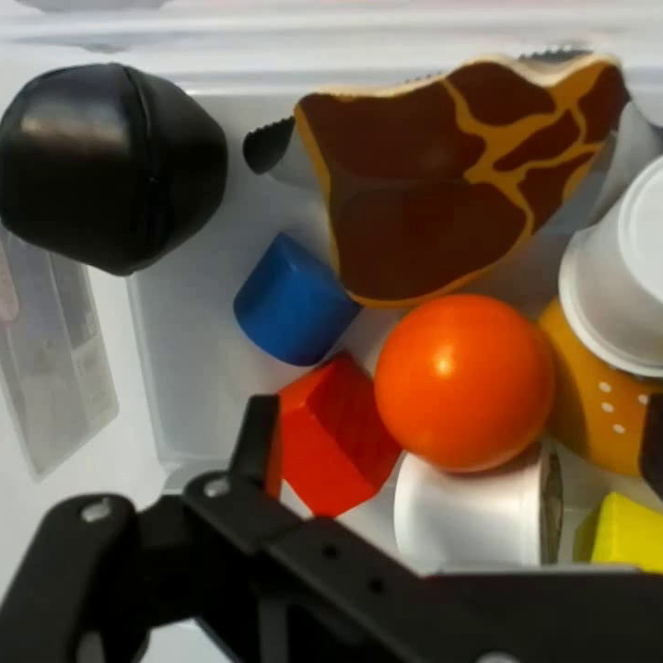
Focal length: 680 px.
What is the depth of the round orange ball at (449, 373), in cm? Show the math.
True size ≈ 4.8 cm
Edge pixels: (386, 342), (544, 421)
Apparent size = sqrt((544 - 386)^2 + (421 - 342)^2) = 177 px
Depth = focal length * true size / apparent size = 680 * 4.8 / 177 = 18.4 cm
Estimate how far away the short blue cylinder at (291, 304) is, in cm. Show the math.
True size ≈ 3.5 cm
Edge pixels: (251, 274), (337, 339)
Apparent size = sqrt((337 - 251)^2 + (339 - 274)^2) = 108 px
Depth = focal length * true size / apparent size = 680 * 3.5 / 108 = 22.0 cm
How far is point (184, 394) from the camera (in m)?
0.26
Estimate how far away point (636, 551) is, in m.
0.20
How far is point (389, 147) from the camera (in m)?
0.17
